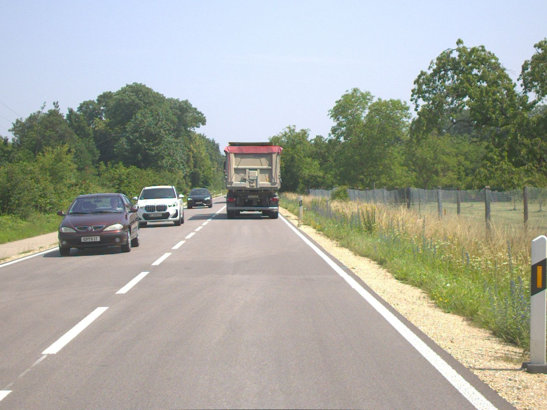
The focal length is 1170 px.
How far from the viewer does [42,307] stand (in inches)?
593

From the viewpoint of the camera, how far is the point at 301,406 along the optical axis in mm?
8219

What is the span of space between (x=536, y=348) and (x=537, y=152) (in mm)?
34468

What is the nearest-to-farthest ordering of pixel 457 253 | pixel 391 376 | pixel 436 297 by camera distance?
pixel 391 376, pixel 436 297, pixel 457 253

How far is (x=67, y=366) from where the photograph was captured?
32.5 ft

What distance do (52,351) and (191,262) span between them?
12.3 metres

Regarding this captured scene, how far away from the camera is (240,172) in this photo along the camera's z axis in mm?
53210

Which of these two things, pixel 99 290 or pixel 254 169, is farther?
pixel 254 169

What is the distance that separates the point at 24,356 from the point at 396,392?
12.2ft

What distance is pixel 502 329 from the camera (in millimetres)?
13054

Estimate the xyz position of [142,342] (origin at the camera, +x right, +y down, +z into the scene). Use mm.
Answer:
(-1282, 1337, 11488)

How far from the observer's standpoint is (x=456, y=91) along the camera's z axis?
152 feet

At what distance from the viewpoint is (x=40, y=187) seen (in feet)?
168

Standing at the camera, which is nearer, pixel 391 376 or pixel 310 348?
pixel 391 376

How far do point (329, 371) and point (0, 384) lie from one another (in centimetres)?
266

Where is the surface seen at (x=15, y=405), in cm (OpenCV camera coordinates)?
(-182, 140, 824)

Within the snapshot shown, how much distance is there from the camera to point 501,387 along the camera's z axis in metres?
9.08

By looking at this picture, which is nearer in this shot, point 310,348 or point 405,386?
point 405,386

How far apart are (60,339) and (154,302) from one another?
360 cm

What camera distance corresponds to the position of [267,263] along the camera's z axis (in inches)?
901

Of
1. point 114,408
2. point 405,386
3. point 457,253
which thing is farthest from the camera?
point 457,253

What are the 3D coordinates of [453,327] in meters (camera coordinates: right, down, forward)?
(2.04, 1.38, 13.29)

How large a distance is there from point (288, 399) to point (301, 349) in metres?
2.45
